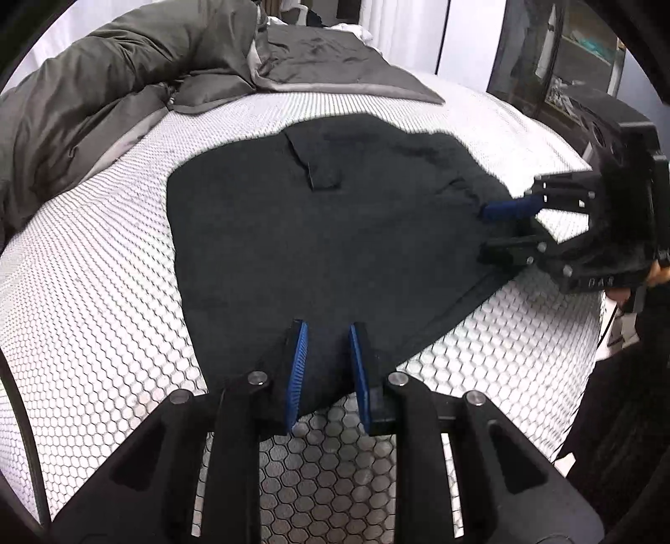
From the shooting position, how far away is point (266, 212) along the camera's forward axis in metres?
0.181

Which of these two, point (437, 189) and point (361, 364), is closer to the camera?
point (361, 364)

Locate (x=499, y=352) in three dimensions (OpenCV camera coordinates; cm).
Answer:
(11.7, 5.8, 14.2)

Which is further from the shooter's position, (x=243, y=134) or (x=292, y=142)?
(x=243, y=134)

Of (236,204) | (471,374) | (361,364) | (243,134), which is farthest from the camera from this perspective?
(243,134)

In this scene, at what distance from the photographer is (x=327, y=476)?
9.7 centimetres

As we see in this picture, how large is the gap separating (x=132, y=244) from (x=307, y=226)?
0.177 meters

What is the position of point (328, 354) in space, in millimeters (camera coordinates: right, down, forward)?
(0, 45, 132)

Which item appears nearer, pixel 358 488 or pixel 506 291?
pixel 358 488

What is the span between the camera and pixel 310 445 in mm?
108

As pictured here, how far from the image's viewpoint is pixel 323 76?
1.853 feet

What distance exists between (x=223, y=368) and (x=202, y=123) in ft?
1.651

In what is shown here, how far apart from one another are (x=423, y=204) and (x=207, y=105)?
55.7 cm

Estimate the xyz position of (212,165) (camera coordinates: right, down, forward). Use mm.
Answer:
(-108, -96, 210)

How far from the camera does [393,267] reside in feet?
0.555

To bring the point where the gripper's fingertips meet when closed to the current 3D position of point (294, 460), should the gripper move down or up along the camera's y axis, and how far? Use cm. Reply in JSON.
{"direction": "down", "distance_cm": 6.1}

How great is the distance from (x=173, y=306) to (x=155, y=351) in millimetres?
37

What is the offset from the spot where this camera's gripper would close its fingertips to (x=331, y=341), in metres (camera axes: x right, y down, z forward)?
(0.002, 0.005, 0.006)

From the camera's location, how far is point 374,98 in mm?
537

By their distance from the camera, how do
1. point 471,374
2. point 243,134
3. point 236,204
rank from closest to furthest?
point 471,374 → point 236,204 → point 243,134

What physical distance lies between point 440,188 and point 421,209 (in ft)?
0.124

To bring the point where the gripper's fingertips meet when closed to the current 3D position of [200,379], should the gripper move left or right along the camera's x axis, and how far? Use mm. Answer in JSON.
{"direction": "left", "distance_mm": 75}

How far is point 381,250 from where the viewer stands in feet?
0.564

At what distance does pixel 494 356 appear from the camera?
5.56 inches

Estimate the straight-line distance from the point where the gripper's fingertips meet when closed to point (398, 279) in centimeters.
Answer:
6.3

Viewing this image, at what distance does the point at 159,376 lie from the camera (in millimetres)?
125

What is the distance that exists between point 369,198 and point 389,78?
0.644 m
